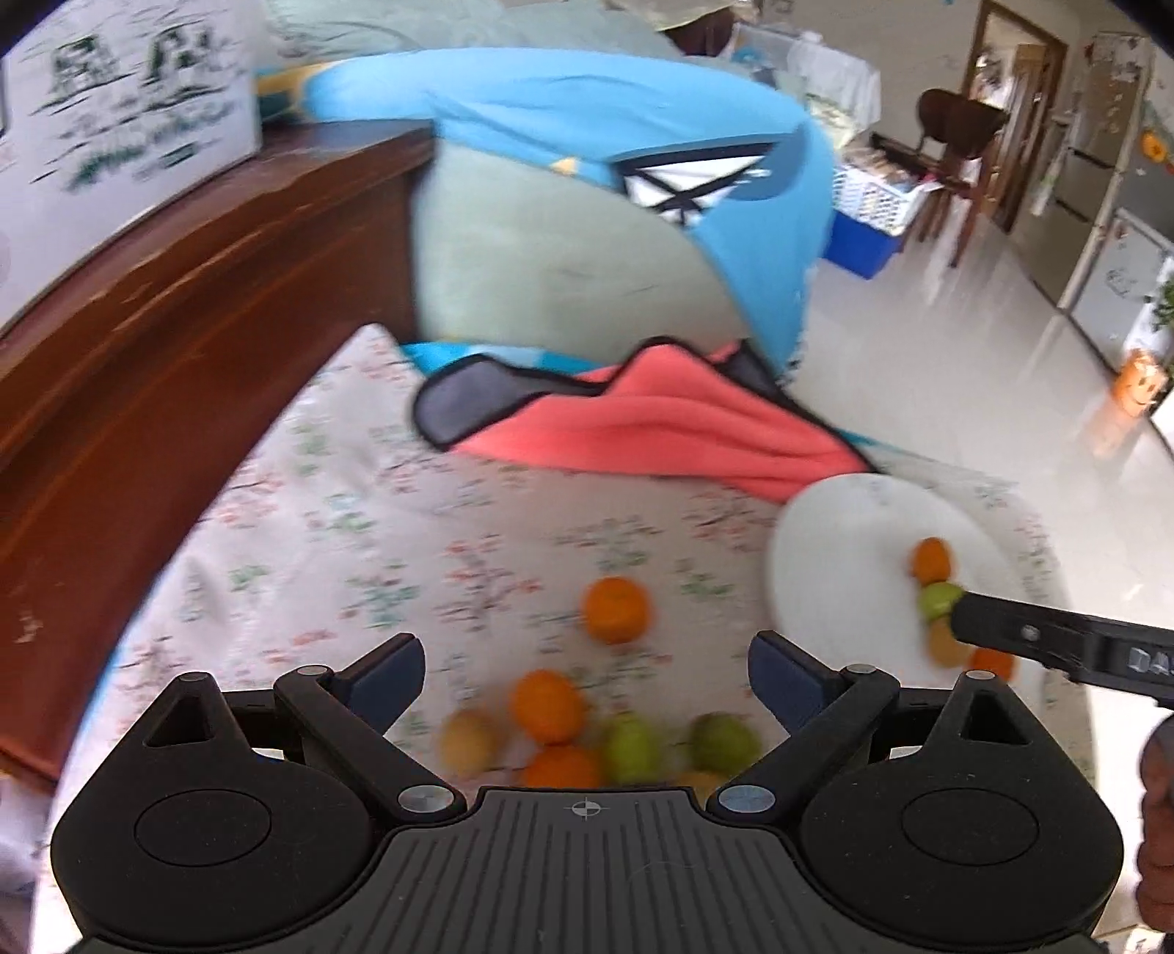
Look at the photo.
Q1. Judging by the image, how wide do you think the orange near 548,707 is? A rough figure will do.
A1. 33 mm

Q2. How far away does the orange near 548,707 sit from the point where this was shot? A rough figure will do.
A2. 212 mm

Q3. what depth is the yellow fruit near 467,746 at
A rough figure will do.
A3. 203 mm

